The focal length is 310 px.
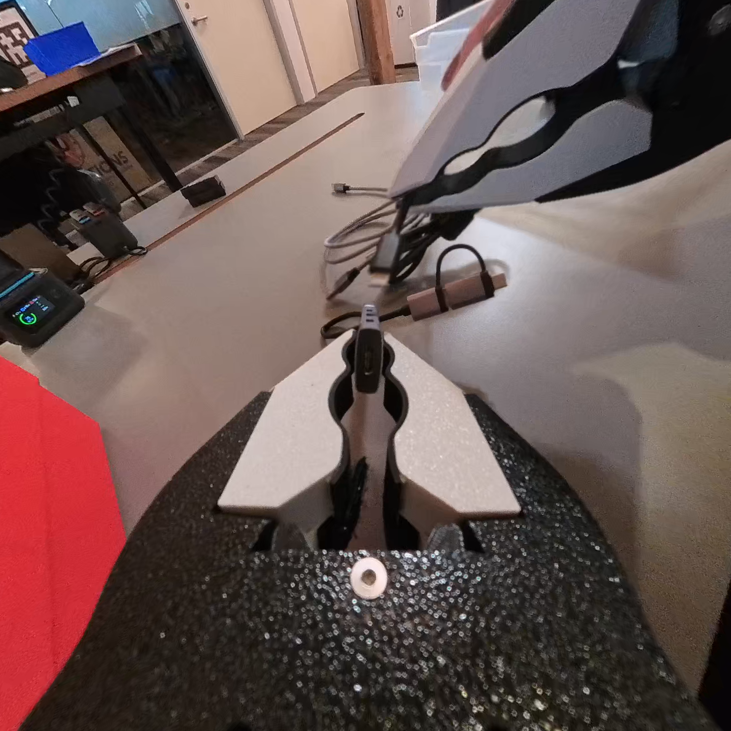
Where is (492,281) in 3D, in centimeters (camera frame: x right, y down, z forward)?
(7.1, -4.7, 17.2)

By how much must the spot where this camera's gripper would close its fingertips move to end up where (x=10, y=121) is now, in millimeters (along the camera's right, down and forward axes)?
(-1251, -846, 929)

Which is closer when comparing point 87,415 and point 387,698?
point 387,698

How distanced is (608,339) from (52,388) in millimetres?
445

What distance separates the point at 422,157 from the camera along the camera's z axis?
13.6 cm

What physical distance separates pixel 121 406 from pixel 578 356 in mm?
329

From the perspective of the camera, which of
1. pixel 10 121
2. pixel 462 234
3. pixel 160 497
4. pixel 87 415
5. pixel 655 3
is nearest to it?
pixel 160 497

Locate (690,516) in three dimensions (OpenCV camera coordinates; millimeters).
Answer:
(132, 62, 125)

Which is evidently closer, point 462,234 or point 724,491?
point 724,491

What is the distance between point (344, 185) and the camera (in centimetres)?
38.3

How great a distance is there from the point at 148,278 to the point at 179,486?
0.400 m

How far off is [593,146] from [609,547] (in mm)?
142

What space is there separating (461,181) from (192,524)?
0.165 m

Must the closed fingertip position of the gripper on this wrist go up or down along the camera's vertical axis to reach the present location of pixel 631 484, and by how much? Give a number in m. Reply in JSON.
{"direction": "down", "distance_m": 0.068}

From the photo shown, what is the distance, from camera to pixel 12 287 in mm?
312

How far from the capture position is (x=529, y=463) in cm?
7.4

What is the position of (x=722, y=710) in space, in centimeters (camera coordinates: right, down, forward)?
(11.1, 10.8, 9.6)

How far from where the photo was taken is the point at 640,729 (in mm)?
37

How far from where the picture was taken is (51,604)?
111 millimetres

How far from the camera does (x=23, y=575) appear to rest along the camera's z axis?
4.28 inches

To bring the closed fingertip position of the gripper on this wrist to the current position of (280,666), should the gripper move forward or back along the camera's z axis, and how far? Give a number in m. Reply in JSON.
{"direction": "back", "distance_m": 0.111}

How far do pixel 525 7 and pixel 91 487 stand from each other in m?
0.285

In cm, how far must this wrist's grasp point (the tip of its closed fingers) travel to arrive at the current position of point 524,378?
9.9

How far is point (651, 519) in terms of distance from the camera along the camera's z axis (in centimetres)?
12.7

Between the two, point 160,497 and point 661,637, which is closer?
point 160,497

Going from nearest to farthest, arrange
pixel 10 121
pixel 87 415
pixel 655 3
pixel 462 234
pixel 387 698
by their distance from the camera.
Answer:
1. pixel 387 698
2. pixel 655 3
3. pixel 87 415
4. pixel 462 234
5. pixel 10 121

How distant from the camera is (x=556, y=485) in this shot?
6.9cm
